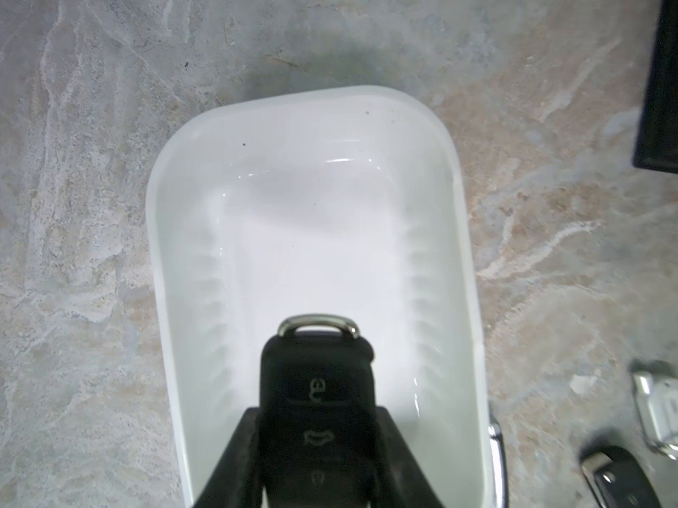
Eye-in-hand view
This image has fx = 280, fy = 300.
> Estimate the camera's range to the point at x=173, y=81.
about 20 cm
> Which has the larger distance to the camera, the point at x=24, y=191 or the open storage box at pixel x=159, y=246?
the point at x=24, y=191
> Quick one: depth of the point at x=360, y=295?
about 21 cm
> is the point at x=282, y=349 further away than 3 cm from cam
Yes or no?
yes
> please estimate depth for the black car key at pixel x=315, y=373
about 8 cm
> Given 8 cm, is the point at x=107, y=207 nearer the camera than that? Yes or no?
no
